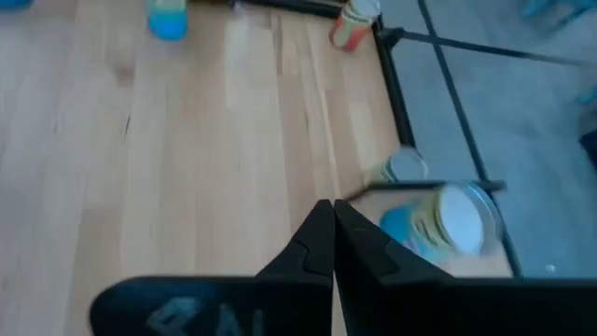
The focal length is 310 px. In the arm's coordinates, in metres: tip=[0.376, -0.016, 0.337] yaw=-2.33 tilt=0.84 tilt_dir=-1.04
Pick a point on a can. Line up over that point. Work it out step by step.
Can: at (446, 225)
Spot straight below the gripper: (231, 284)
Gap right in the image ~ 0.154 m
Gap up in the image ~ 0.034 m
Image right, in the arm's axes = (cos(yaw), sin(yaw)) = (cos(-2.33), sin(-2.33)) = (-0.688, -0.725)
Image up, in the arm's axes = (-sin(yaw), cos(yaw)) = (0.725, -0.688)
Move = gap right * image right + gap up * image up = 0.154 * (-0.688, -0.725) + 0.034 * (0.725, -0.688) = (-0.081, -0.135) m
Goal = tip + move = (0.376, -0.016) + (-0.081, -0.135) = (0.295, -0.151) m
Length of the move = sqrt((-0.081)**2 + (-0.135)**2) = 0.157 m
Lined up to begin with (within 0.02 m)? 0.157 >= 0.02, so no
